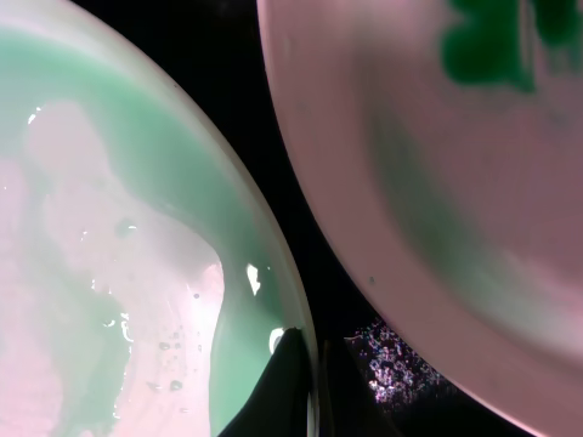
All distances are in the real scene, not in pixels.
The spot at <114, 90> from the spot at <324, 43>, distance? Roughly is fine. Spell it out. five centimetres
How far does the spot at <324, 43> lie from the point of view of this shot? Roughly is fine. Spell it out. eight centimetres
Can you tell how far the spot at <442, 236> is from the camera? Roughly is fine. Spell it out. nine centimetres
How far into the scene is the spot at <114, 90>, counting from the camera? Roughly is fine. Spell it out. nine centimetres
